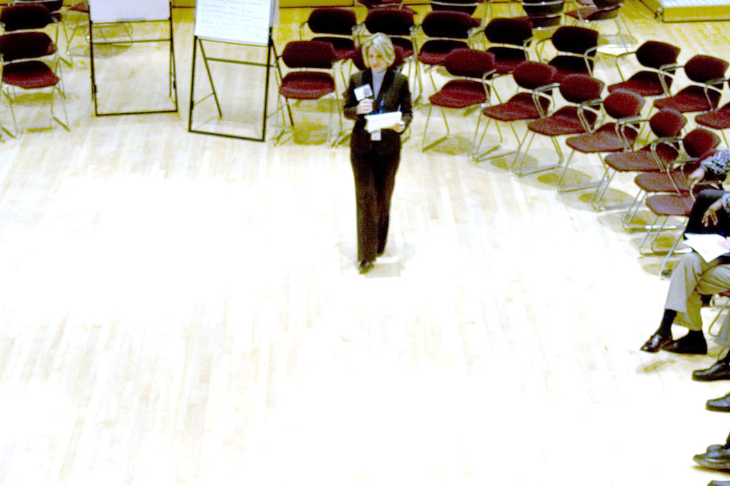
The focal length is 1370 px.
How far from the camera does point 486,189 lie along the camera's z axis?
10294mm

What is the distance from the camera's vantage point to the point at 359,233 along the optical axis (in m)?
8.83

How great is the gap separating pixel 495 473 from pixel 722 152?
3129 mm

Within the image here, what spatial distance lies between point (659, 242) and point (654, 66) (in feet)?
8.07

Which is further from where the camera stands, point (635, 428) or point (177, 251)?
point (177, 251)

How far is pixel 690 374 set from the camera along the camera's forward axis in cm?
762

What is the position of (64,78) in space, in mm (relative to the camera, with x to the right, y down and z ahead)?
(-2834, -1542, 12987)

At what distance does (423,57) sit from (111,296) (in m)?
4.21

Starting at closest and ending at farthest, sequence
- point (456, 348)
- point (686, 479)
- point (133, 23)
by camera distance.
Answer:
1. point (686, 479)
2. point (456, 348)
3. point (133, 23)

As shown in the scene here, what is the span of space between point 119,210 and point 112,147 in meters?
1.42

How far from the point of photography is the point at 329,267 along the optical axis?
8.96m

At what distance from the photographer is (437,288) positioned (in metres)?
8.65

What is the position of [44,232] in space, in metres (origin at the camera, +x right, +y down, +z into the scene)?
(-2.21, -0.07, 9.41)

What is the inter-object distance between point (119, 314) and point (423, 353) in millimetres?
1887

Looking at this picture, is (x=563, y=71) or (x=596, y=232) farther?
(x=563, y=71)

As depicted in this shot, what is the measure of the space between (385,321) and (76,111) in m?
4.87

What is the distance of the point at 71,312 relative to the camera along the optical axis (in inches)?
326

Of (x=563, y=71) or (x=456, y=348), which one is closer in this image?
(x=456, y=348)

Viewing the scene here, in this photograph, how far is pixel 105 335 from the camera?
8009 millimetres

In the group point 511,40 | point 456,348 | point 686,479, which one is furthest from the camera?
point 511,40

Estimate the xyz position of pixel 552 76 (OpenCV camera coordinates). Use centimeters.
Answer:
(142, -126, 1058)

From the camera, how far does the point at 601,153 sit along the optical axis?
980 cm

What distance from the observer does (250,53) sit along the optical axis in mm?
14227
